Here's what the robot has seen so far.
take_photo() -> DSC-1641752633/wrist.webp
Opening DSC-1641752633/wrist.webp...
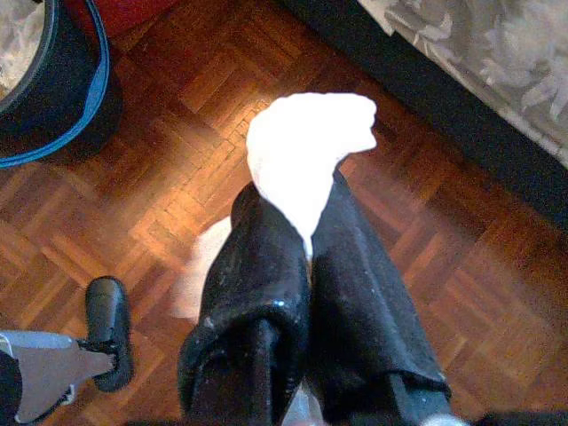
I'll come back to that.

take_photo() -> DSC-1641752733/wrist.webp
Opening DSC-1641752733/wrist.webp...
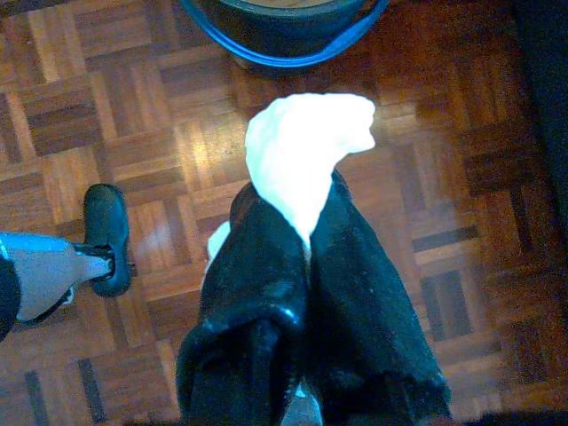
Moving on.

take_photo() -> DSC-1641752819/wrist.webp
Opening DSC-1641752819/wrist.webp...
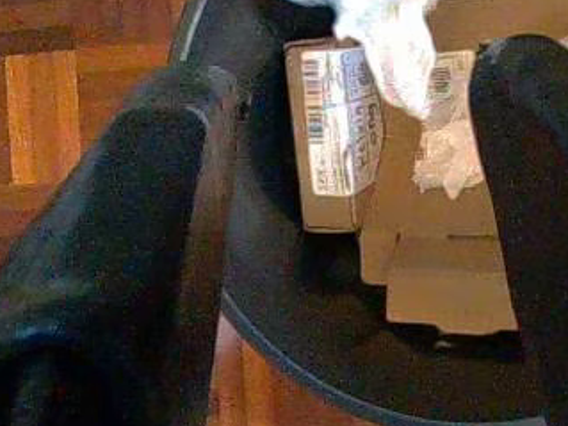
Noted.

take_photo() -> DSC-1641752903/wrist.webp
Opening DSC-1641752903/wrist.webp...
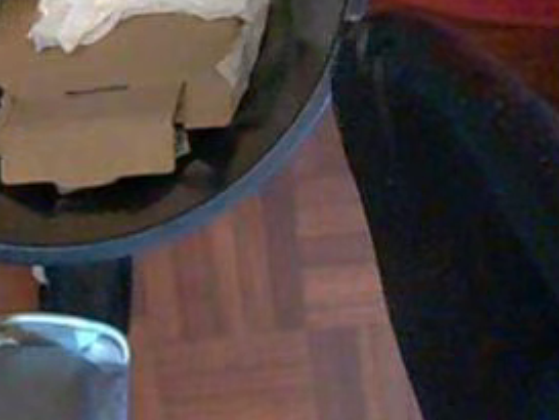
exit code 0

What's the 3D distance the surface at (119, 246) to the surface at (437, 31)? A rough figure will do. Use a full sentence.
The Euclidean distance from the surface at (119, 246) to the surface at (437, 31) measures 29 cm.

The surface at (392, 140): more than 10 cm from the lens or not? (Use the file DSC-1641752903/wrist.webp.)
no

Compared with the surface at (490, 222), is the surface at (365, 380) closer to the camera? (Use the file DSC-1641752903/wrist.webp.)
no

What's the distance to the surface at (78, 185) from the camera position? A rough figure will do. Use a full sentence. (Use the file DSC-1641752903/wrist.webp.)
Measured from the camera, the surface at (78, 185) is 45 cm away.

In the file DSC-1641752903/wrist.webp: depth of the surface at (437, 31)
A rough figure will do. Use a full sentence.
The surface at (437, 31) has a depth from the camera of 9 cm.

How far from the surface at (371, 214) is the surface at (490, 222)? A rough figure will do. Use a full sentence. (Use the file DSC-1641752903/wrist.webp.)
The 3D distance between the surface at (490, 222) and the surface at (371, 214) comes to 3 cm.

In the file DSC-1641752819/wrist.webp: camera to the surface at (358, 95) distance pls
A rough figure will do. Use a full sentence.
The surface at (358, 95) sits 47 cm from the camera.

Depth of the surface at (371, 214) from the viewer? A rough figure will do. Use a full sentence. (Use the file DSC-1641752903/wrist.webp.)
The surface at (371, 214) is at a depth of 10 cm.

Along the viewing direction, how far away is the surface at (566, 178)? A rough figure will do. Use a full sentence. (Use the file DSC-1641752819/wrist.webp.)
The distance between the lens and the surface at (566, 178) is 7 cm.

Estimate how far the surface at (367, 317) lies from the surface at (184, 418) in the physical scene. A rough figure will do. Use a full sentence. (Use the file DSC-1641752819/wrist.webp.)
A string stretched from the surface at (184, 418) to the surface at (367, 317) would measure 38 cm.

